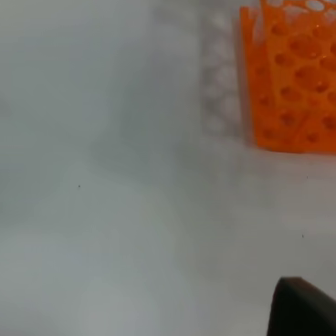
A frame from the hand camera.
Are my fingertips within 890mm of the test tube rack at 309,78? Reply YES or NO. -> YES
